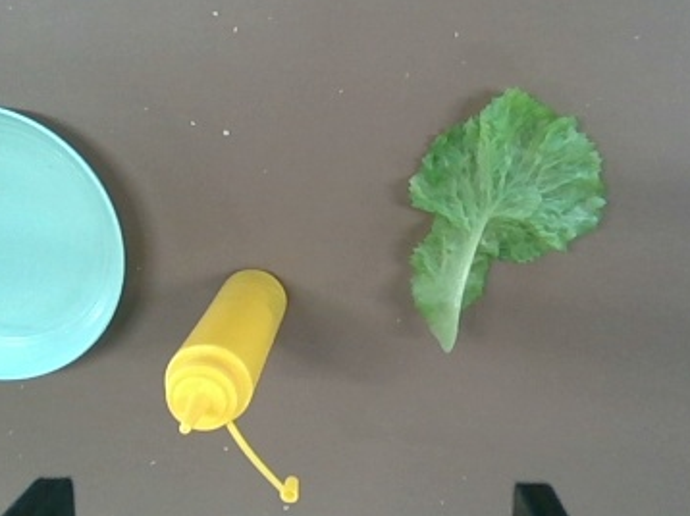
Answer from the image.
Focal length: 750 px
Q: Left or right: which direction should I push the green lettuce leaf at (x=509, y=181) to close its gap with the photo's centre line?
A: left
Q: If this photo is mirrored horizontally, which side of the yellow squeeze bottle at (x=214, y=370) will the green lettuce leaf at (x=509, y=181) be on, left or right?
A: left
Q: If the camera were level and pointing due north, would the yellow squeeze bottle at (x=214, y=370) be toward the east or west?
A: west
